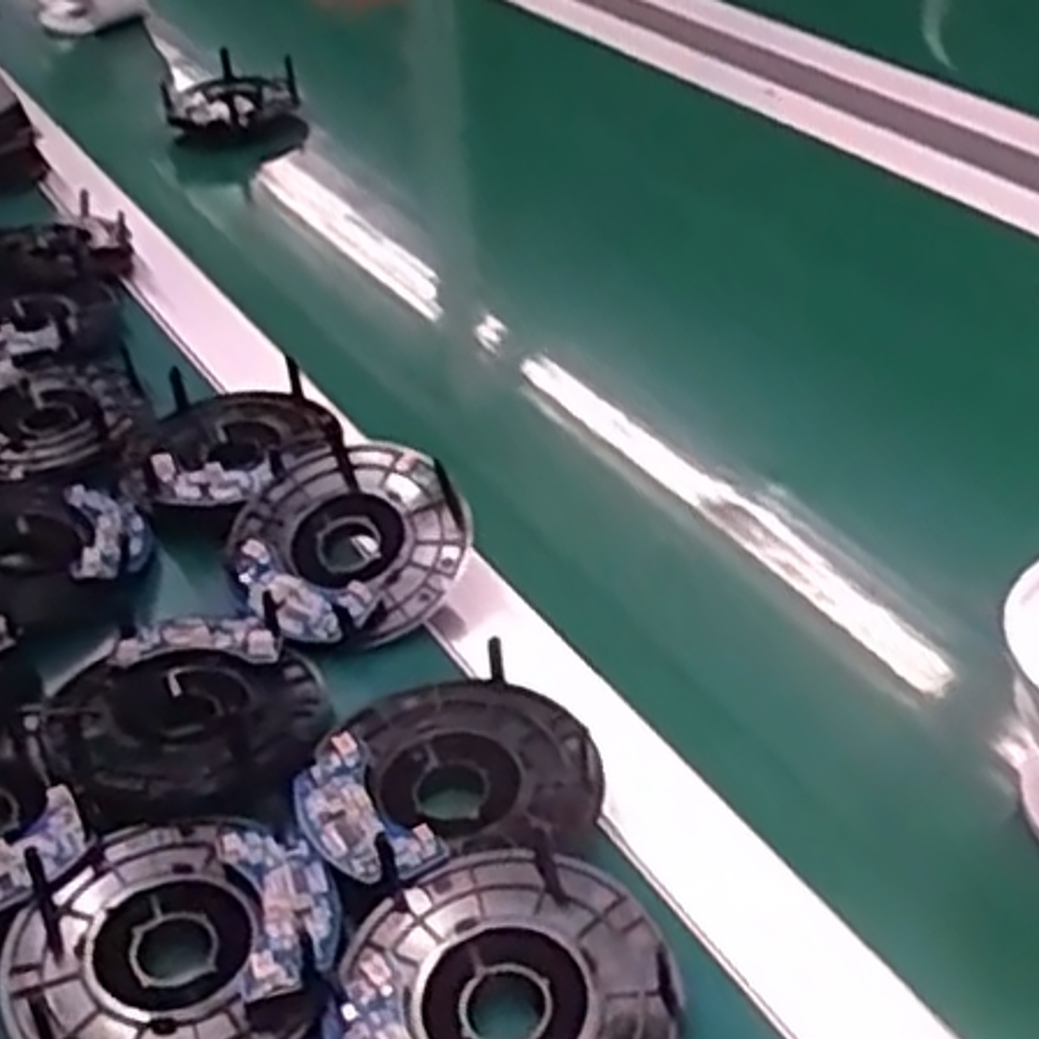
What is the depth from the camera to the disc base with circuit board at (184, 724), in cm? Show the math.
Opposite edges: (38, 743), (332, 708)
Actual size parallel to the image plane ≈ 10.8 cm
Size in pixels = √((332 − 38)² + (743 − 708)²) = 296 px
Focal length ≈ 1440 px
Depth = focal length × actual size ÷ size in pixels = 1440 × 10.8 ÷ 296 = 52.5 cm
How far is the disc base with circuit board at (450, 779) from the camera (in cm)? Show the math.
Opposite edges: (321, 855), (578, 719)
Actual size parallel to the image plane ≈ 10.0 cm
Size in pixels = √((578 − 321)² + (855 − 719)²) = 291 px
Depth = focal length × actual size ÷ size in pixels = 1440 × 10.0 ÷ 291 = 49.5 cm
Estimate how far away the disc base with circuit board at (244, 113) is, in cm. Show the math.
Opposite edges: (163, 105), (301, 105)
Actual size parallel to the image plane ≈ 10.1 cm
Size in pixels = 301 − 163 = 138 px
Depth = focal length × actual size ÷ size in pixels = 1440 × 10.1 ÷ 138 = 105.4 cm
